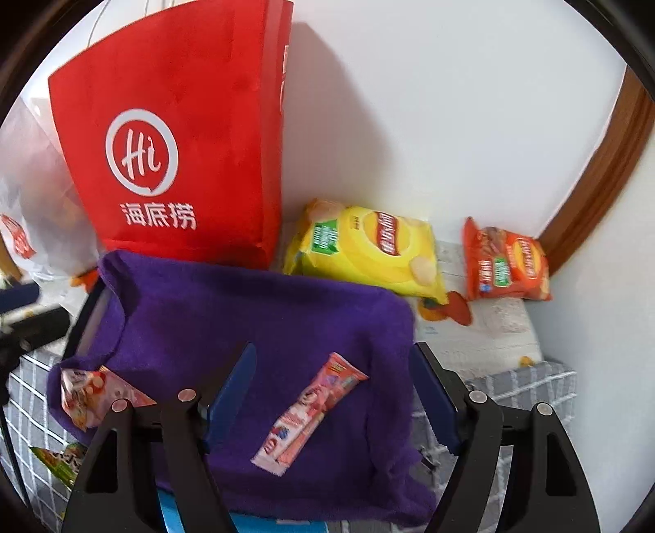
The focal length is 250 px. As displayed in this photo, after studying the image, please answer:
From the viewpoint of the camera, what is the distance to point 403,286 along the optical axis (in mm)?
266

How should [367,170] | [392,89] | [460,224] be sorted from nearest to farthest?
[392,89] < [367,170] < [460,224]

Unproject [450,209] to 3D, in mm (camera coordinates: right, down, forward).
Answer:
(167, -100, 325)

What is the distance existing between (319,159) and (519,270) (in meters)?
0.319

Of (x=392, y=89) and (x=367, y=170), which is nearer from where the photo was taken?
(x=392, y=89)

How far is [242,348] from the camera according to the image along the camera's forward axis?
0.101 meters

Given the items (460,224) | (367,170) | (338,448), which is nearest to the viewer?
(338,448)

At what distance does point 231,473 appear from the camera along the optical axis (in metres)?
0.146

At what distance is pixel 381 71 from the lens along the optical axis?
185mm

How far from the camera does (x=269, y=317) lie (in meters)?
0.241

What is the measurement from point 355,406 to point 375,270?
13.6 cm

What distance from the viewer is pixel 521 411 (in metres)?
0.061

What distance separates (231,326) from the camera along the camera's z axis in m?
0.228

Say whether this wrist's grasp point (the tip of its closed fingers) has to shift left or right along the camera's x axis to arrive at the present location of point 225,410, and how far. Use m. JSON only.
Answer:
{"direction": "left", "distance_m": 0.038}

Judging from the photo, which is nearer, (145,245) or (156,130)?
(156,130)

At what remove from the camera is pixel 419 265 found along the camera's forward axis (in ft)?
0.913

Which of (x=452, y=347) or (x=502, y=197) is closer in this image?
(x=452, y=347)

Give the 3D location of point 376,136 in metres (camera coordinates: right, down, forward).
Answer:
(0.048, -0.159, 0.247)

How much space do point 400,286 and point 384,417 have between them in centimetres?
13.8

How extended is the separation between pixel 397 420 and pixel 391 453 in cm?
2.8

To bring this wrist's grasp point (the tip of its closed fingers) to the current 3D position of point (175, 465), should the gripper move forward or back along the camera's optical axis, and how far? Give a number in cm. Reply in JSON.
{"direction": "back", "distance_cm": 8.9}

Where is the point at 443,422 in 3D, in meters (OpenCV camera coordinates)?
(0.037, 0.047, 0.069)

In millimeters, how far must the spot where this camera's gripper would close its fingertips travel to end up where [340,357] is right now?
104

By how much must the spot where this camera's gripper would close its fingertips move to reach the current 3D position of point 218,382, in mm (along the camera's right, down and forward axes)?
(-42, 0, -51)

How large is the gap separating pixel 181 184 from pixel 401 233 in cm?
23.9

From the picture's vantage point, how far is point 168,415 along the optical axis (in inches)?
2.27

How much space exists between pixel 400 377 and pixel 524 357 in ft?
0.689
